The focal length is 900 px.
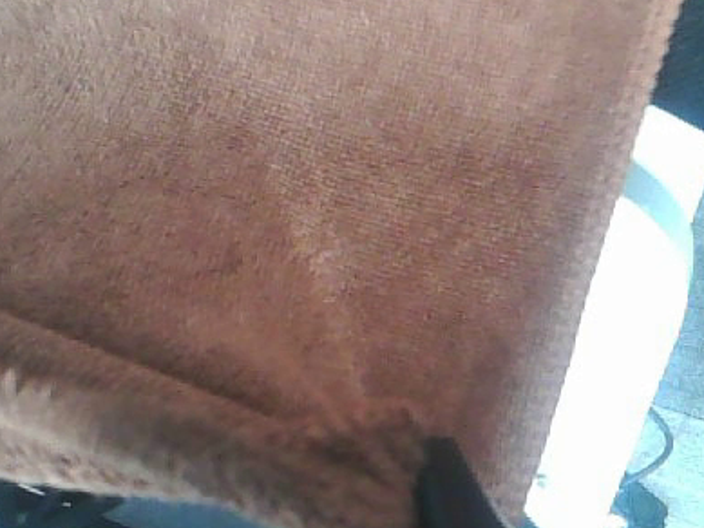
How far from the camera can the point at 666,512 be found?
120.6cm

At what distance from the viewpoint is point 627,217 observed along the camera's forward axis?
384mm

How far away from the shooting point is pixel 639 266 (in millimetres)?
398

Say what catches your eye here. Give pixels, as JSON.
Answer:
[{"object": "towel", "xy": [234, 147]}]

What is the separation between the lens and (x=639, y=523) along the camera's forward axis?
1160 millimetres

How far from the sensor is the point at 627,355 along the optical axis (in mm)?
420

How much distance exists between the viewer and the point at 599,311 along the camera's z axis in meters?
0.402
